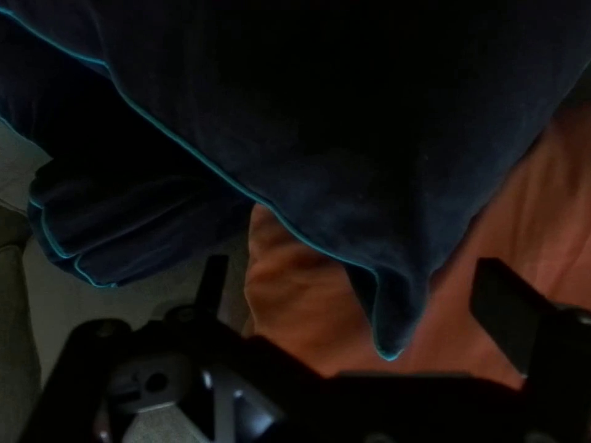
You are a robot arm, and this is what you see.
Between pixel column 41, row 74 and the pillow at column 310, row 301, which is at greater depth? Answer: pixel column 41, row 74
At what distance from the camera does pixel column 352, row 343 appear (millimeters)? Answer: about 312 mm
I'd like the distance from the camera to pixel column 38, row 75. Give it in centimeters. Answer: about 40.6 cm
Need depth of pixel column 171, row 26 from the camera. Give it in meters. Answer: about 0.220 m
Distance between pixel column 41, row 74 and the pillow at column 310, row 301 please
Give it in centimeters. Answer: about 32.4 cm
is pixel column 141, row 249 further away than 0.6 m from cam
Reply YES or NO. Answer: NO
